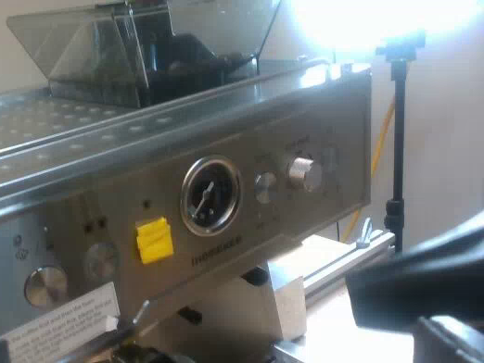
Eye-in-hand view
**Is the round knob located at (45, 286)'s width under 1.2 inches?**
yes

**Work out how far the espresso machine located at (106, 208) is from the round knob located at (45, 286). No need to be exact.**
2 inches

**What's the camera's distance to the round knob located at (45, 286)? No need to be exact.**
10 inches

